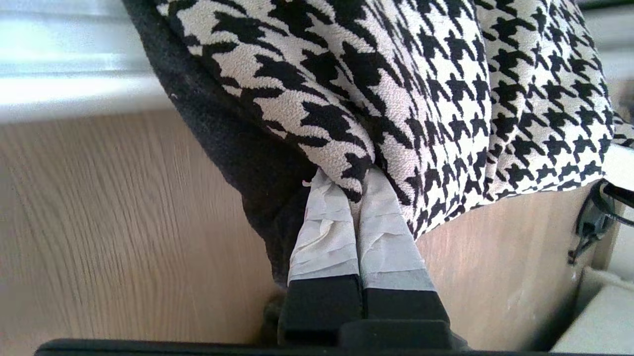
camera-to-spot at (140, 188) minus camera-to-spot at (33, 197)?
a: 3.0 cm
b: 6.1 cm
b

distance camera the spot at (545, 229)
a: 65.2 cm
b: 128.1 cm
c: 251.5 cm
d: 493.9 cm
b

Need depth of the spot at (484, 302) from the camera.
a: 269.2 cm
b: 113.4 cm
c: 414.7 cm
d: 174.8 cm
b

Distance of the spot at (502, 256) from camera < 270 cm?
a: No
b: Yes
b

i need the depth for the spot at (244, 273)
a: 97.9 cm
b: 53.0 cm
b

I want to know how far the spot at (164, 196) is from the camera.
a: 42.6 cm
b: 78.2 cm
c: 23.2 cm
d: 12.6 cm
a

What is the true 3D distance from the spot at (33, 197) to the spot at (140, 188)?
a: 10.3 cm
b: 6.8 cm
a

